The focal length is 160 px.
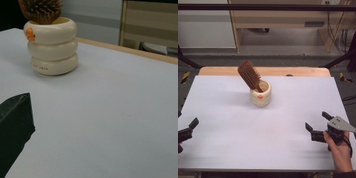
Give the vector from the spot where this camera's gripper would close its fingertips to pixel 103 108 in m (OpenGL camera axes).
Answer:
(0.012, -0.022, -0.140)

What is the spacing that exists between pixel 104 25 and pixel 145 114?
1.43m

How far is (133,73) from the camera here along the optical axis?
1.128 feet

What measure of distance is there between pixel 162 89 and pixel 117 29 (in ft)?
4.25

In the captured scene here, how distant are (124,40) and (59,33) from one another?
4.442 feet

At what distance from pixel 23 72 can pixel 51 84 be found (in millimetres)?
89

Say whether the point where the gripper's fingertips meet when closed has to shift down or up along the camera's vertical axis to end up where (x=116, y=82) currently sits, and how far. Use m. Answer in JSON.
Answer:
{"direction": "up", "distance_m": 0.022}

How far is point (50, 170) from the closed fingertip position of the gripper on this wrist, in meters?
0.11

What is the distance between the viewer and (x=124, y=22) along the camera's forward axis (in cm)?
143.5

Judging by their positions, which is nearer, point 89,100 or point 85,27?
point 89,100

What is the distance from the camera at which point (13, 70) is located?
361mm

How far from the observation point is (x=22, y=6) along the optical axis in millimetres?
304

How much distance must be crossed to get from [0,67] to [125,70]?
0.933 ft

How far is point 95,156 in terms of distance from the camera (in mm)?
183

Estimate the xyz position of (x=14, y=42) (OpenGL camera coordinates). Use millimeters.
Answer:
(-239, 149, -519)

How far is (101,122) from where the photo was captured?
0.745 feet

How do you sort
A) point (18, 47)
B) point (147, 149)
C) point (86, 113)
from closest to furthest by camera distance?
point (147, 149) < point (86, 113) < point (18, 47)

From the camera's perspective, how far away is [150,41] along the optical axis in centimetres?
139.1

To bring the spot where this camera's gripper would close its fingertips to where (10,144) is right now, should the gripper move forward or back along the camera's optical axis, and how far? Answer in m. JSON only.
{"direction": "back", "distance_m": 0.041}

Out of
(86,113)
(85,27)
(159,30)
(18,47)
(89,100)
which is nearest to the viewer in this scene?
(86,113)

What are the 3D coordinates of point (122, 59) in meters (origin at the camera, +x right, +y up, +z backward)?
(0.086, 0.076, -0.407)

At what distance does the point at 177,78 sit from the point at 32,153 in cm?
29.9

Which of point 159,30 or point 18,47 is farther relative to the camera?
point 159,30

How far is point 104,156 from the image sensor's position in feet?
0.60

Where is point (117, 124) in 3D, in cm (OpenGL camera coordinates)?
(4.0, -4.9, -22.4)

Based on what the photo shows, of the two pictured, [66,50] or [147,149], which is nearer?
[147,149]

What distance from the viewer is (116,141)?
201mm
